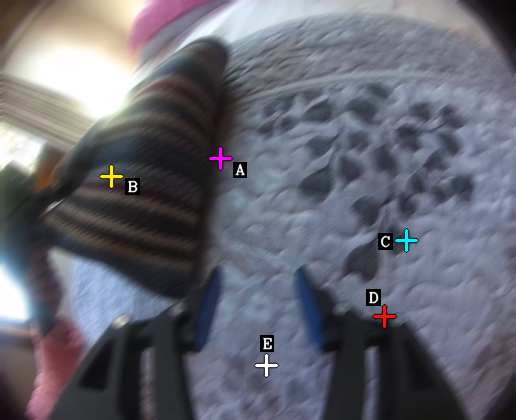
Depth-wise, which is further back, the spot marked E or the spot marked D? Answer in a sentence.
In this photo, of the spot marked E and the spot marked D, the more distant one is the spot marked E.
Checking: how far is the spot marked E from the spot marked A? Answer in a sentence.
Taking depth into account, the spot marked E and the spot marked A are 7.7 inches apart.
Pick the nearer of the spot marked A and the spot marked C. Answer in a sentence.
Of the spot marked A and the spot marked C, the shallower in depth is the spot marked C.
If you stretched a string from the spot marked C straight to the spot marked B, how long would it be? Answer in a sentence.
The distance of the spot marked C from the spot marked B is about 8.9 inches.
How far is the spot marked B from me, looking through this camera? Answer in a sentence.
The spot marked B appears at a camera distance of 5.1 inches.
